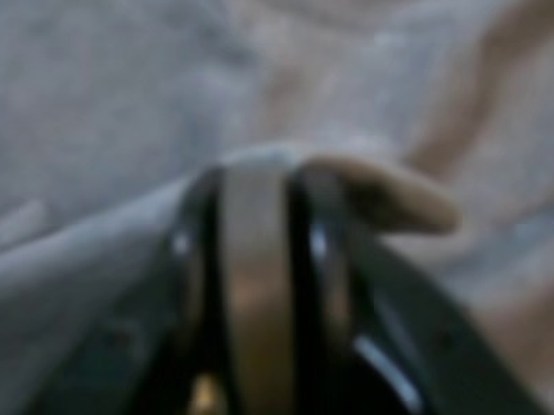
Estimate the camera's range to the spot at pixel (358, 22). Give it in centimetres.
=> 21.2 cm
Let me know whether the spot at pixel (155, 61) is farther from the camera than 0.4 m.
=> nope
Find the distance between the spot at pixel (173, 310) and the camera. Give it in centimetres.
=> 9.0 cm
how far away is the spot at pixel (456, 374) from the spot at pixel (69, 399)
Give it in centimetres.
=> 3.9 cm
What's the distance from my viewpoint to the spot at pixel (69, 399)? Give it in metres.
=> 0.075 m
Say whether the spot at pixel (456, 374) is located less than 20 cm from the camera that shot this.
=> yep
